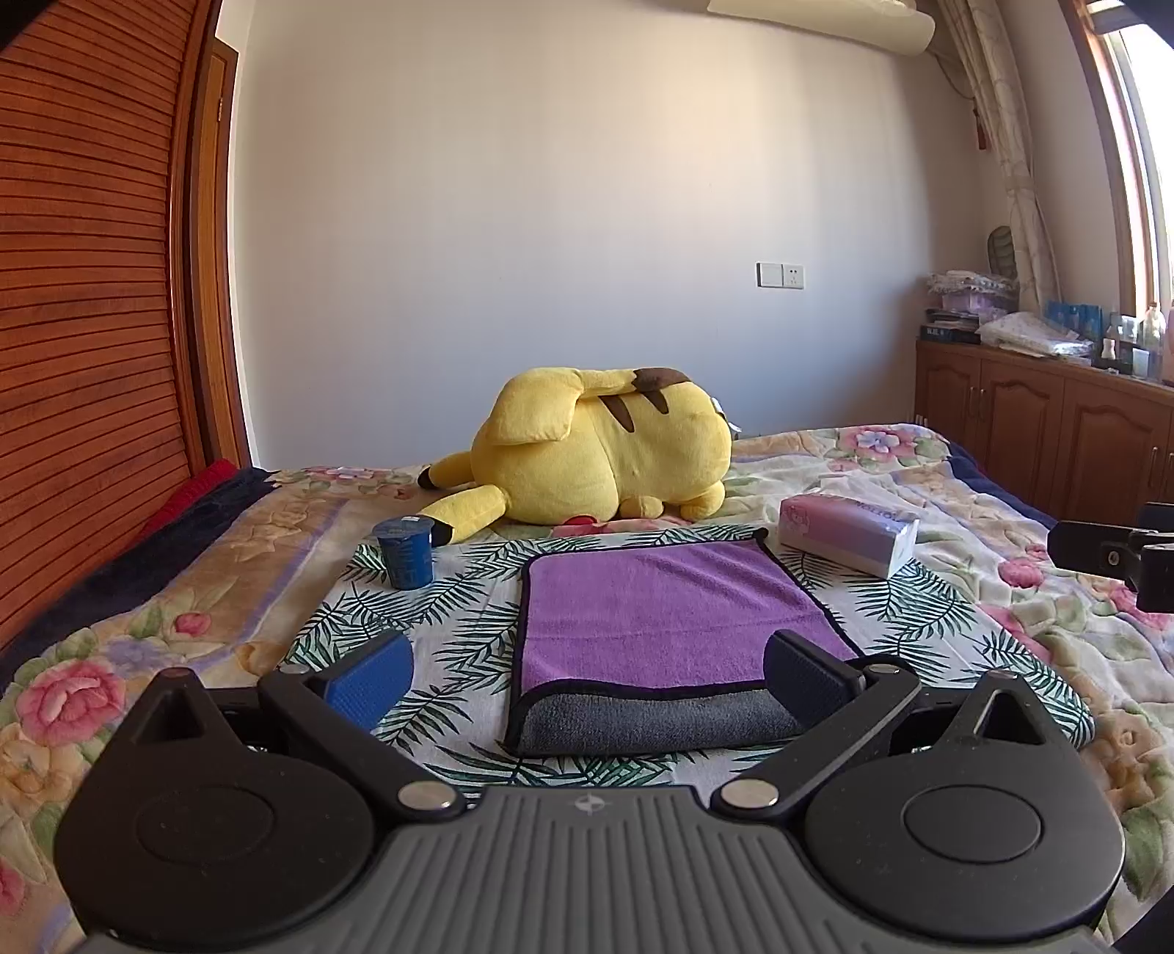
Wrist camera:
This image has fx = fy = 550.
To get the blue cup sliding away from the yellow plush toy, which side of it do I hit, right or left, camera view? right
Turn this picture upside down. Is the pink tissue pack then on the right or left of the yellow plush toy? left
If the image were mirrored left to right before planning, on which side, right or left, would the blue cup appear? right
